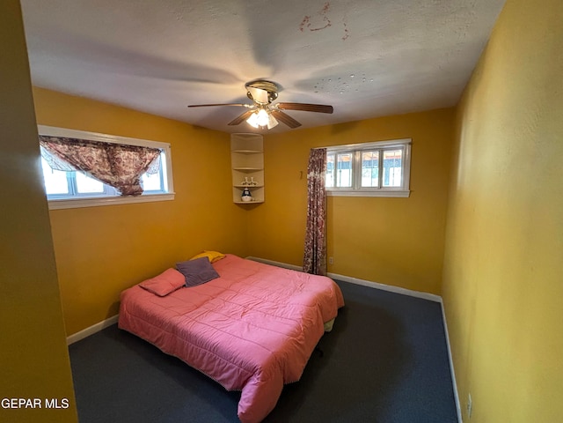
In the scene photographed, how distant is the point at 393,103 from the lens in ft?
8.64

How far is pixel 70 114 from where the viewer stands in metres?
2.30

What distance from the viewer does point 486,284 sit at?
3.94ft

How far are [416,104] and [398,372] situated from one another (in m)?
2.73

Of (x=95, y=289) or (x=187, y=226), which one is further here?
(x=187, y=226)

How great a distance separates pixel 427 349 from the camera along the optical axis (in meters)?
2.22

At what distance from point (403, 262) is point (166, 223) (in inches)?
130

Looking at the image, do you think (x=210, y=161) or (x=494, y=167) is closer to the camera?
(x=494, y=167)

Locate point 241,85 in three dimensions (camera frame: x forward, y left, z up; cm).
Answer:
(212, 36, 114)

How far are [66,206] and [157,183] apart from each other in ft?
3.48

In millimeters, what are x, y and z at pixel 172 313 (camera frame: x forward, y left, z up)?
(2148, 1001, -936)

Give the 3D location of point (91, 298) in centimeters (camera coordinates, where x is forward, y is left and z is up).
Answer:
(251, 205, -93)

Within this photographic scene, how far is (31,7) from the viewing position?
1.15m

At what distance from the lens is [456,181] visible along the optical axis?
2.29 meters

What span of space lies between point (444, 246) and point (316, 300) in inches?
73.5

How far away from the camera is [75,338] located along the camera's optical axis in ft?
7.85

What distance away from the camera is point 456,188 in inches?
91.1

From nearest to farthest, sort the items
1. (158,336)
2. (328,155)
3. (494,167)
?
(494,167) < (158,336) < (328,155)

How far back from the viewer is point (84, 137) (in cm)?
240

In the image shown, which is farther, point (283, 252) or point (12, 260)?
point (283, 252)

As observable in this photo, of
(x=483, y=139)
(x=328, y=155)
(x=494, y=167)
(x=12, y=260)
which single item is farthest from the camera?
(x=328, y=155)

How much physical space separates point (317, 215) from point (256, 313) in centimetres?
196

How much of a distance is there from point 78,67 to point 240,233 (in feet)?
10.5
